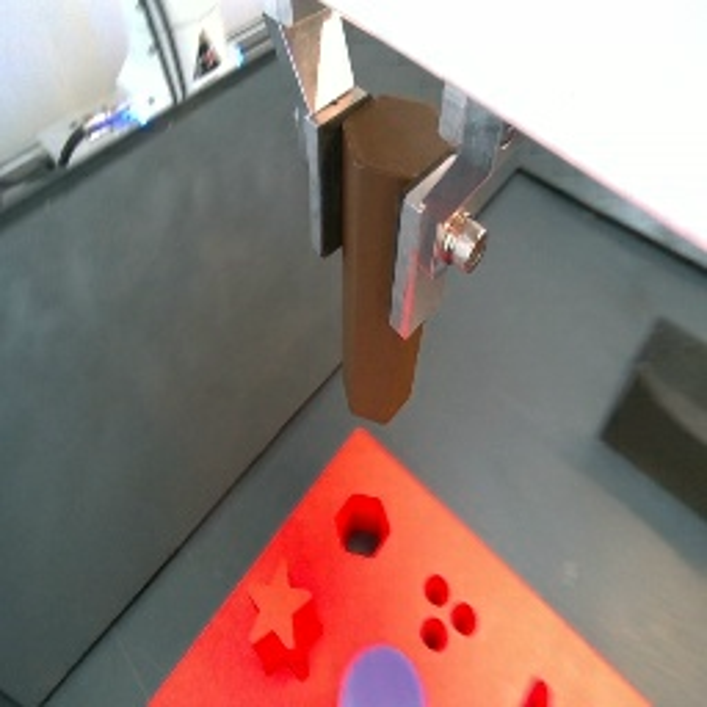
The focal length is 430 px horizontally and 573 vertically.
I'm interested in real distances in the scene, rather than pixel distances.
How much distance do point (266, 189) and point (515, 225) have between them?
0.308 m

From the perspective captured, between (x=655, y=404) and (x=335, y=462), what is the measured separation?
0.807 ft

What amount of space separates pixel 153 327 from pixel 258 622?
191mm

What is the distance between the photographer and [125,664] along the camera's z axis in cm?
30.4

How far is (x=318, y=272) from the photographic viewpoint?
1.328ft

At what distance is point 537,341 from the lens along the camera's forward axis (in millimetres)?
433

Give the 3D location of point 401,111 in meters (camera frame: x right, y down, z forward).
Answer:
(0.018, -0.058, 0.135)

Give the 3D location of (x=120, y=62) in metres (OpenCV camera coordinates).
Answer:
(-0.401, -0.394, 0.764)

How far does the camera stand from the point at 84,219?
1.004 feet

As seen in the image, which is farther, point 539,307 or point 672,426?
point 539,307

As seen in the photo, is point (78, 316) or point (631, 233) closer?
point (78, 316)

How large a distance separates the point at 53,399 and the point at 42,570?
87 mm

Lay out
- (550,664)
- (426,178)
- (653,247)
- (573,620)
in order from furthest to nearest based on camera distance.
1. (653,247)
2. (573,620)
3. (550,664)
4. (426,178)

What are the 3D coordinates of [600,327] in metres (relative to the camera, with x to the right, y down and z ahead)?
(0.261, -0.023, 0.439)

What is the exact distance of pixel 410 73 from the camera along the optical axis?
45.6cm

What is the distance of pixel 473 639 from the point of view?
259 millimetres

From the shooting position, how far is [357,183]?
126 millimetres

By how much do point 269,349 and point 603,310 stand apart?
0.345m

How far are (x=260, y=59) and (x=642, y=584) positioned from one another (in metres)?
0.447

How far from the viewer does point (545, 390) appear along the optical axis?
0.404m

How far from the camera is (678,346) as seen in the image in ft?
1.275

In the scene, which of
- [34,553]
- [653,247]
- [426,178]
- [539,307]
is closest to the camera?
[426,178]

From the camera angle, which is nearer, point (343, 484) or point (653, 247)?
point (343, 484)
